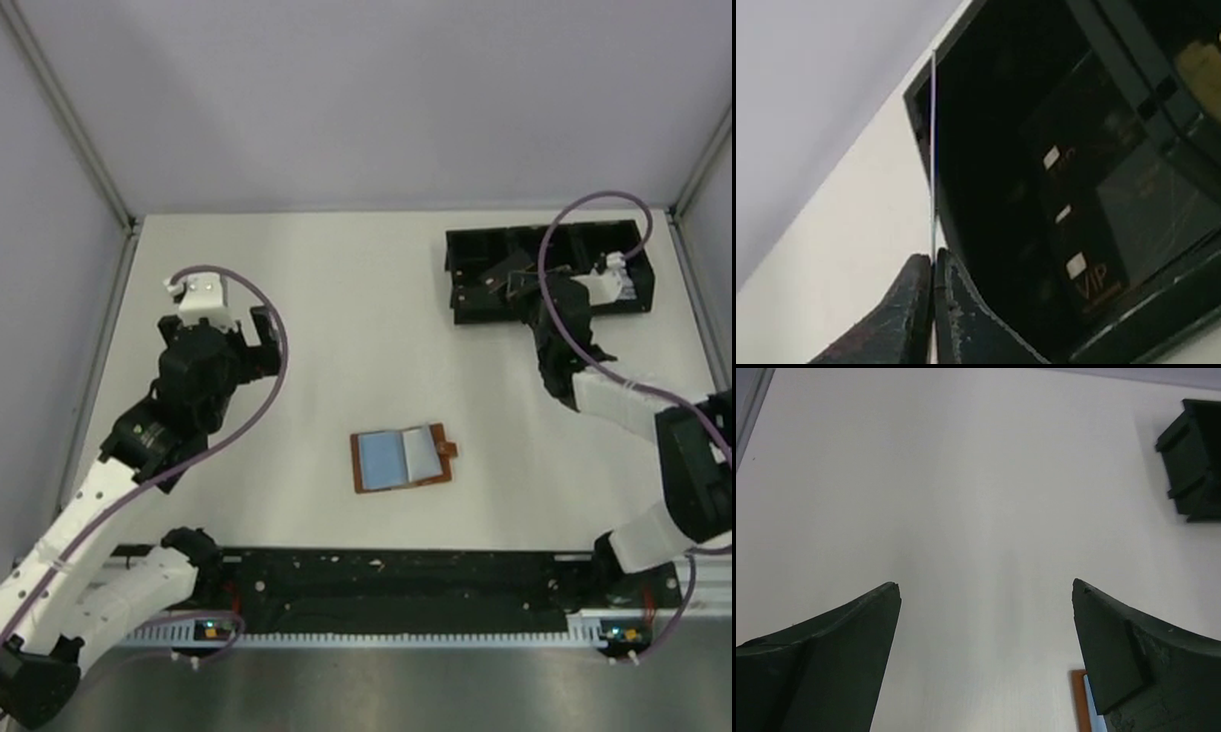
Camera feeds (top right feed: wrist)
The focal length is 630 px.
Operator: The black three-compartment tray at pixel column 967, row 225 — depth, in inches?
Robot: Close to 11.5 in.
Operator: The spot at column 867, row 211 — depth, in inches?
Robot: Close to 20.5 in.
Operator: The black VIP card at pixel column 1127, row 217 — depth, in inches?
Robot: Close to 11.5 in.
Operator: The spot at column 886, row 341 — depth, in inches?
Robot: Close to 3.6 in.
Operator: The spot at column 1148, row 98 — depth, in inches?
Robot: Close to 8.4 in.
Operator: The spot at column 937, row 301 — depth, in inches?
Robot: Close to 4.4 in.
